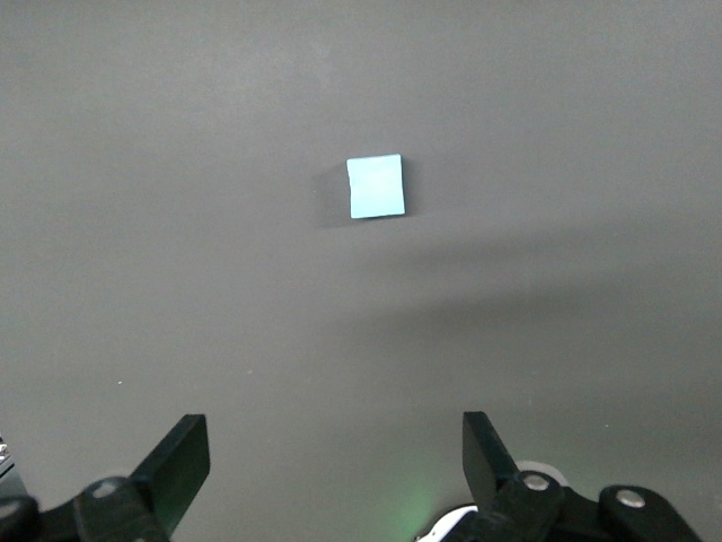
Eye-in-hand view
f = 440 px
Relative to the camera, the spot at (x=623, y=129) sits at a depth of 49.2 cm.
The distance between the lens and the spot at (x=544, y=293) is 55.1 cm.
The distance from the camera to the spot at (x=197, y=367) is 59.6 cm.
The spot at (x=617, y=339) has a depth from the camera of 56.5 cm.
